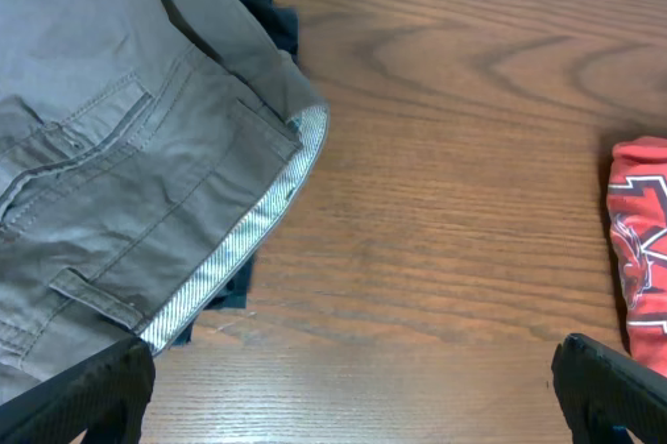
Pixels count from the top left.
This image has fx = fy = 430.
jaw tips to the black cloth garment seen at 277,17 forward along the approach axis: 30 cm
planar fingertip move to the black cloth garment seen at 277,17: 6 cm to the left; 6 cm up
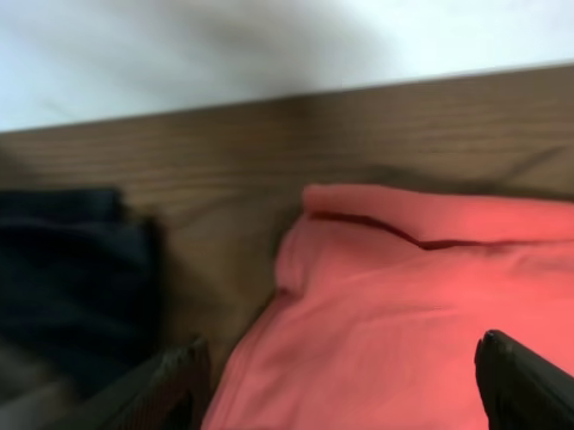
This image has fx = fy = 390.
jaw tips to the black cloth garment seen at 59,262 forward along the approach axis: 9 cm
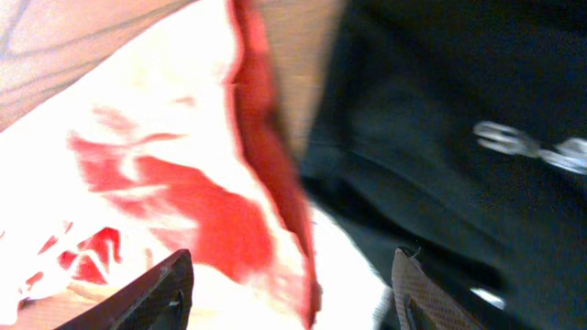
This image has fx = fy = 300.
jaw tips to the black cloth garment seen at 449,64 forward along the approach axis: 6 cm
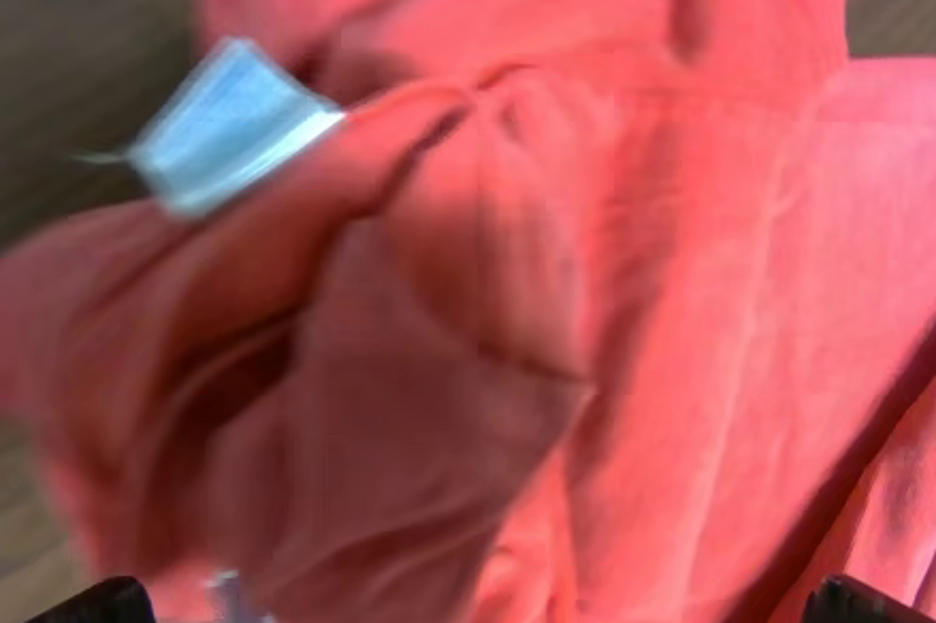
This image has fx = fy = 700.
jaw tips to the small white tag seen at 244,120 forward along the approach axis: 6 cm
